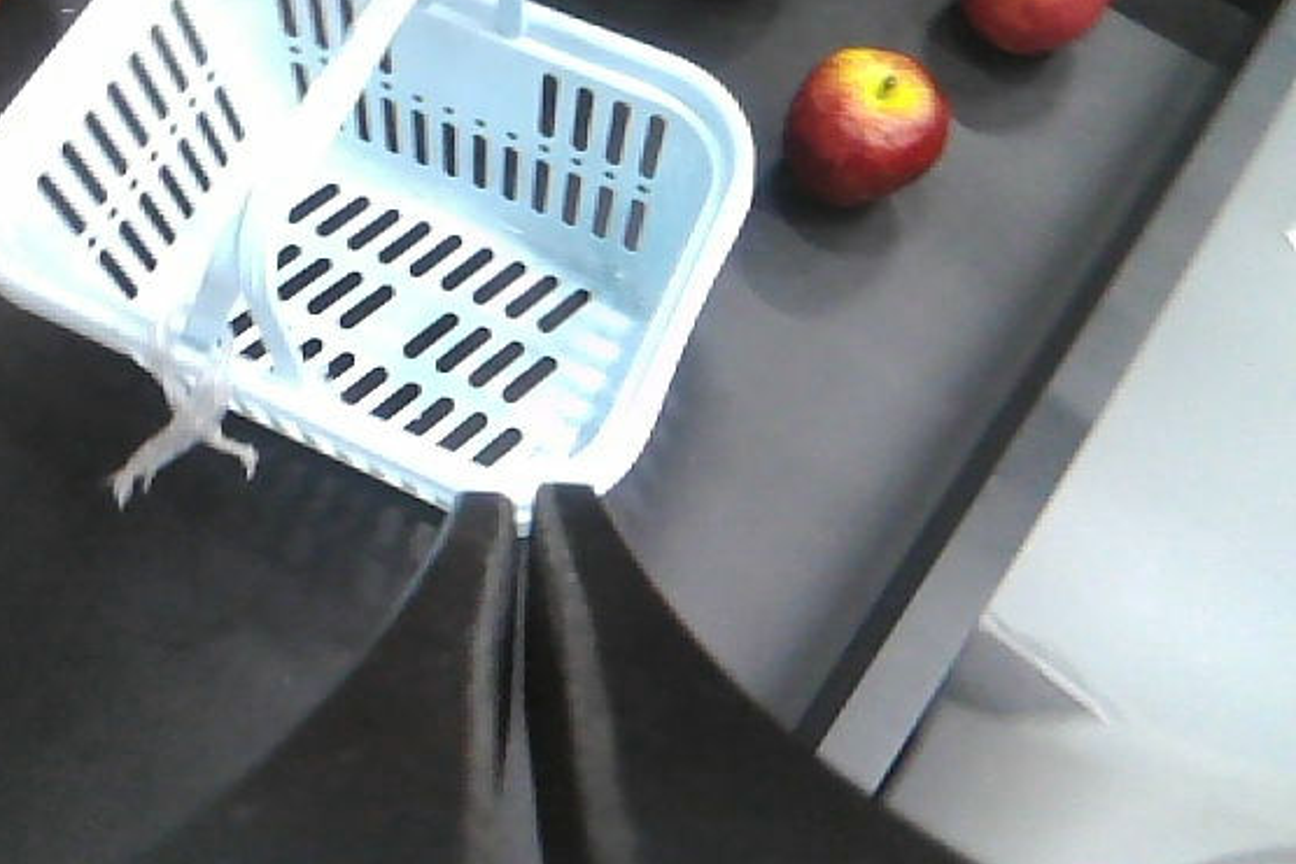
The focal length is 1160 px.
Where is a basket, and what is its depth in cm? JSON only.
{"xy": [397, 210], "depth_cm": 59.5}
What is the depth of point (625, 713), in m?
0.077
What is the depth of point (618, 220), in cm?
53.7
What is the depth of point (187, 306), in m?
0.392
